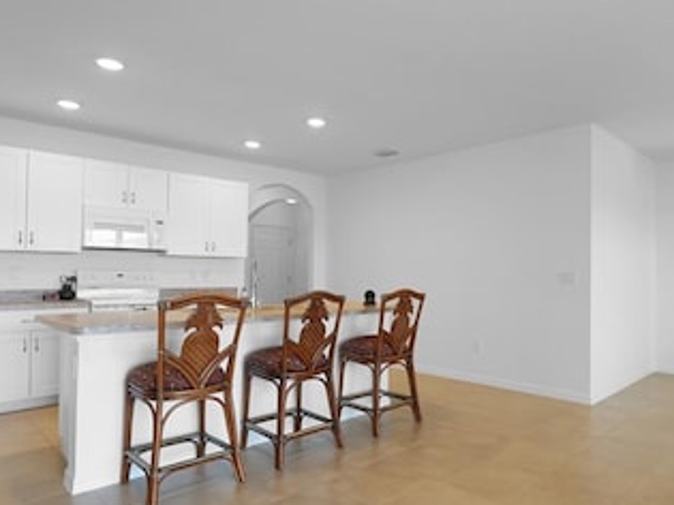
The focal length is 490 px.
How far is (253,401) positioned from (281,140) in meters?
2.96

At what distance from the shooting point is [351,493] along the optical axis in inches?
105

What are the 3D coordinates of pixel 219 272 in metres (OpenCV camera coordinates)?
(-1.31, 0.27, 6.51)

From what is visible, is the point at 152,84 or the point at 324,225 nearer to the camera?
the point at 152,84

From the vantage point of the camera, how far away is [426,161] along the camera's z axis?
234 inches

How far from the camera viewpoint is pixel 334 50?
3.28 m

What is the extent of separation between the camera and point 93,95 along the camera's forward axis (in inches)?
176

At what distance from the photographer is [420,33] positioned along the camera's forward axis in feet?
9.63

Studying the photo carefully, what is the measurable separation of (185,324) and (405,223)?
149 inches

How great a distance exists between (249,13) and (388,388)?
3.23 meters

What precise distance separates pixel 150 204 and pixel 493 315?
3849 mm

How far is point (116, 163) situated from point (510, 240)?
4143 millimetres

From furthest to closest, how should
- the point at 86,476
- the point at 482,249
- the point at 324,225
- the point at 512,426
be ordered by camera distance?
the point at 324,225
the point at 482,249
the point at 512,426
the point at 86,476

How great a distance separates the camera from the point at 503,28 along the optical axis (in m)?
2.77

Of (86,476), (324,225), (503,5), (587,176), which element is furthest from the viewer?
(324,225)

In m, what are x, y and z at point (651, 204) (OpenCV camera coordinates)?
(4.00, -0.61, 5.53)

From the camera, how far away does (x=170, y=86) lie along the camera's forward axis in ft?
13.6

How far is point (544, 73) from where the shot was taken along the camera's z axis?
3326mm

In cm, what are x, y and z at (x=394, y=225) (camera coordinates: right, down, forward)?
(84, -33, 635)

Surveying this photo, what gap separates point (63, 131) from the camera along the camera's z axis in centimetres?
554

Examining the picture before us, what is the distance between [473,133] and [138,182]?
3.54 metres

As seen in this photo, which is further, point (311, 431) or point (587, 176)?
point (587, 176)

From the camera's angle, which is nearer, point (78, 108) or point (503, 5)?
point (503, 5)
